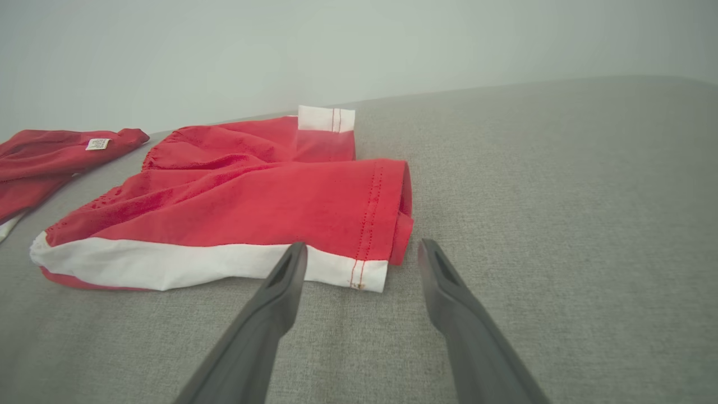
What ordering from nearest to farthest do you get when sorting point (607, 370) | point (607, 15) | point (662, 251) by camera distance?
1. point (607, 370)
2. point (662, 251)
3. point (607, 15)

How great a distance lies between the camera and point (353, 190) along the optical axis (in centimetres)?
16.9

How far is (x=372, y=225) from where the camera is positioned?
6.21 inches

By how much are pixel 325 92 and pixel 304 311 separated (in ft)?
1.83

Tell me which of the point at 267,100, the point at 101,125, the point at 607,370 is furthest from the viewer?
the point at 101,125

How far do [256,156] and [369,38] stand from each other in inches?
16.36

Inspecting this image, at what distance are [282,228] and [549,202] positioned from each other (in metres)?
0.18

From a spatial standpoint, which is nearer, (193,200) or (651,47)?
(193,200)

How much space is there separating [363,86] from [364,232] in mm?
521

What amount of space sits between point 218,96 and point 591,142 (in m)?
0.71

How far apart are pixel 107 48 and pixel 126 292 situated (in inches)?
28.50

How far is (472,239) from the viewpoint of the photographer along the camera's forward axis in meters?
0.18

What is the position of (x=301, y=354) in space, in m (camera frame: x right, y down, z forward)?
(-0.033, 0.073, 0.153)

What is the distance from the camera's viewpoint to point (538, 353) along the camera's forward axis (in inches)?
5.31

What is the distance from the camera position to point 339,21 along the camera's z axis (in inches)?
20.40

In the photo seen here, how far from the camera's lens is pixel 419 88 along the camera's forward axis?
1.876ft

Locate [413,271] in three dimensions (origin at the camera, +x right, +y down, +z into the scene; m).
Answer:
(0.033, 0.031, 0.175)

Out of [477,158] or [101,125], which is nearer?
[477,158]

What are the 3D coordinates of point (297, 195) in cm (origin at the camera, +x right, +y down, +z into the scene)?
(-4.0, -1.7, 17.8)

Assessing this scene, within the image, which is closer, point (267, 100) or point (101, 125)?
point (267, 100)

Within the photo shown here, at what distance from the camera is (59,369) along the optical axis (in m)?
0.17

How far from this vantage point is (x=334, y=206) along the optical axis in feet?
0.55

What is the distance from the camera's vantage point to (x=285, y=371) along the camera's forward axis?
0.15 m
